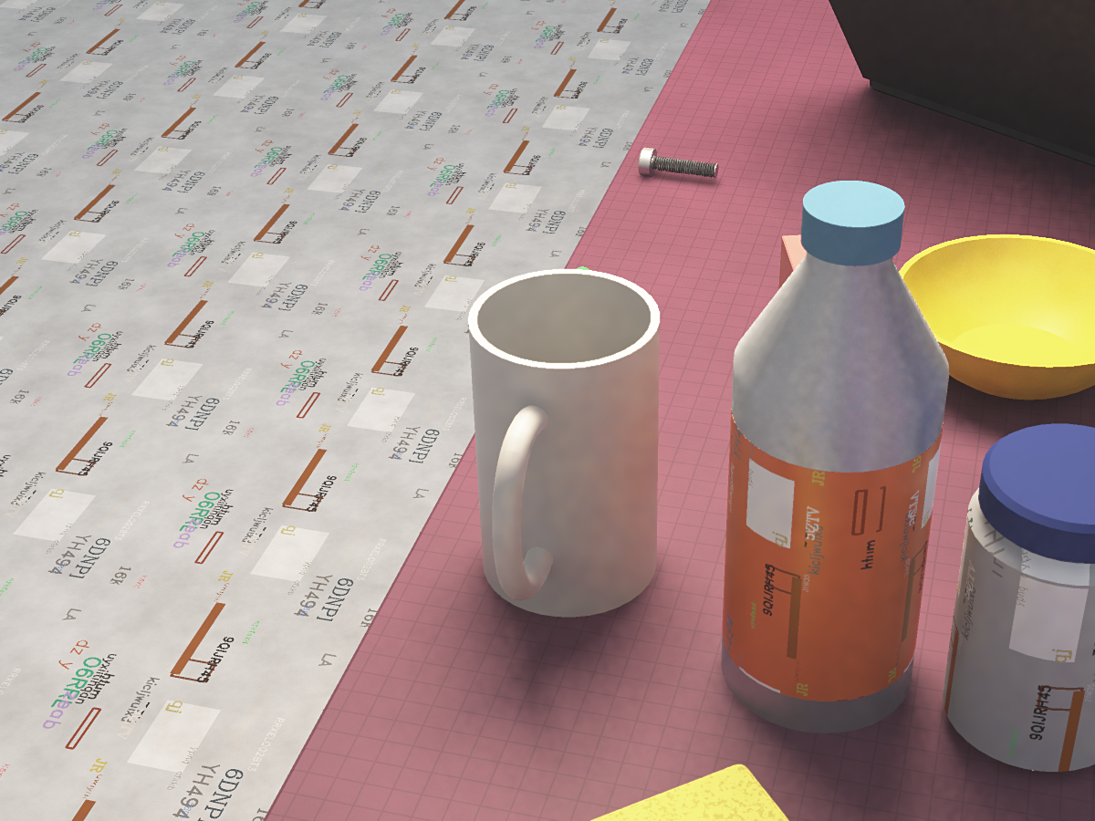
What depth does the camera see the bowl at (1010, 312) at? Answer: 80.5 cm
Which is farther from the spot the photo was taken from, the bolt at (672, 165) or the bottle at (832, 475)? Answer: The bolt
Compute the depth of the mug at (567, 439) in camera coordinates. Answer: 60.3 cm
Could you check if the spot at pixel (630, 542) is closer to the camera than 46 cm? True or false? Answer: False
